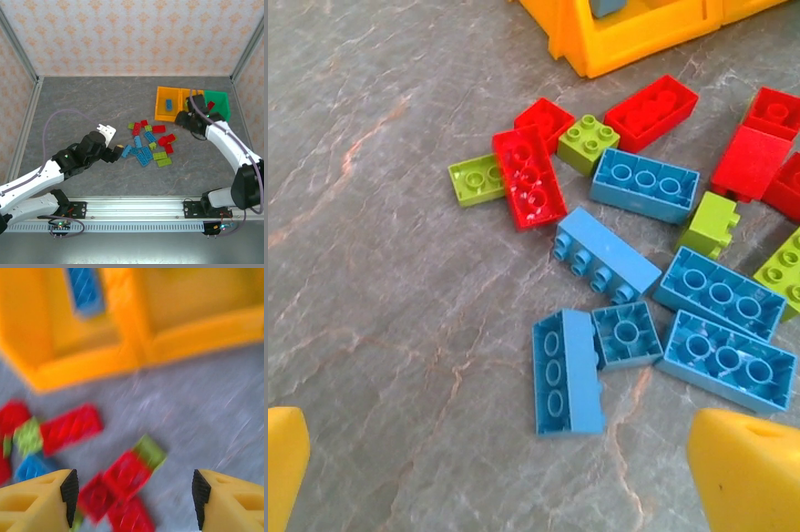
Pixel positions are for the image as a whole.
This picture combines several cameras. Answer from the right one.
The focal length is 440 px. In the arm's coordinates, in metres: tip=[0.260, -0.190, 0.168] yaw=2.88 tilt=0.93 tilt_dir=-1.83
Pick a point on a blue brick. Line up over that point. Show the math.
Blue brick: pixel (565, 372)
Spot straight below the gripper: (504, 467)
Gap right in the picture ≈ 0.033 m
Gap up in the picture ≈ 0.044 m
Picture right, in the arm's axes = (cos(yaw), sin(yaw)) = (cos(2.88), sin(2.88)) = (-0.966, 0.259)
Picture up, in the arm's axes = (-sin(yaw), cos(yaw)) = (-0.259, -0.966)
Move = gap right · picture right + gap up · picture up = 0.033 · (-0.966, 0.259) + 0.044 · (-0.259, -0.966) = (-0.043, -0.034) m
Goal = tip + move = (0.260, -0.190) + (-0.043, -0.034) = (0.217, -0.224) m
Distance to move = √((-0.043)² + (-0.034)²) = 0.055 m
Lined up to begin with (within 0.02 m)? 0.055 ≥ 0.02, so no
